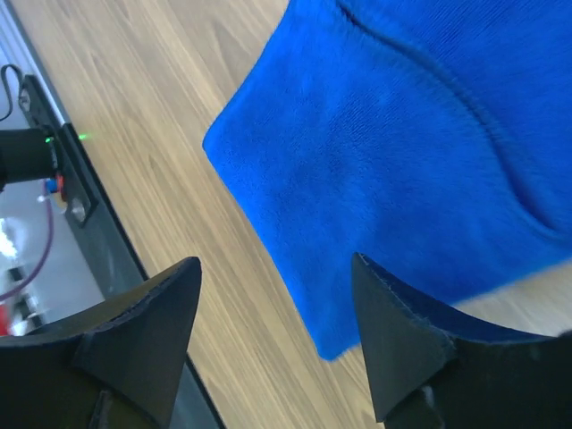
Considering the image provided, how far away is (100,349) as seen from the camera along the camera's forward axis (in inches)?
2.74

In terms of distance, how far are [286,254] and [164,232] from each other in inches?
6.47

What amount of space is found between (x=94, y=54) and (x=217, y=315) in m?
0.269

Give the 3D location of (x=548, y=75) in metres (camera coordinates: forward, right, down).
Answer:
(0.119, 0.088, -0.048)

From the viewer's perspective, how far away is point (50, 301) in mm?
669

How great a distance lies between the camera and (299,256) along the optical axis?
0.205 m

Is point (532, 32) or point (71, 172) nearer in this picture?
point (532, 32)

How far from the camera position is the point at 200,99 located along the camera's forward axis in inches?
9.72

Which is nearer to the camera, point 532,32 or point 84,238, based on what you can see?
point 532,32

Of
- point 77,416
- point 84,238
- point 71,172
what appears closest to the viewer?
point 77,416

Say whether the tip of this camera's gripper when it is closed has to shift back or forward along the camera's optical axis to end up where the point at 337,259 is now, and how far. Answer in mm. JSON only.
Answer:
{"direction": "forward", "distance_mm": 41}

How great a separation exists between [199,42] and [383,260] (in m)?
0.183

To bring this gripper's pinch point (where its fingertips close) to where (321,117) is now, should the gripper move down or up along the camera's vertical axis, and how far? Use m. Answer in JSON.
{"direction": "up", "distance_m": 0.069}

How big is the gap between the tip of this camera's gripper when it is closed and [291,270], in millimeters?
61

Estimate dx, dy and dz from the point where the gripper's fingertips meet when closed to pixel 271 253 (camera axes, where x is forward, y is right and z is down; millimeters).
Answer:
(63, -5, 2)

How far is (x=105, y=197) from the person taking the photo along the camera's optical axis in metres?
0.402

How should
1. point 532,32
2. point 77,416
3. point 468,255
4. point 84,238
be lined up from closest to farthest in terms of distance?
point 77,416 → point 532,32 → point 468,255 → point 84,238

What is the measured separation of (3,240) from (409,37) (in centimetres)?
88.3

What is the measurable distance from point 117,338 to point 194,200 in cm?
21.3

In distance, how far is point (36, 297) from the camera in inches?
29.05

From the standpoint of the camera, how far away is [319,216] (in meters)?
0.192

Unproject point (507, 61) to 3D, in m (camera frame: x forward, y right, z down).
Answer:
(0.125, 0.078, -0.056)

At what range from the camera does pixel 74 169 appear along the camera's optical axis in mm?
409

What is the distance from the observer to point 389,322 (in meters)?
0.094

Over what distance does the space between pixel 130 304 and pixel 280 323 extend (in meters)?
0.173

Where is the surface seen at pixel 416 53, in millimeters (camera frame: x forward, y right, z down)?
(142, 52, -67)
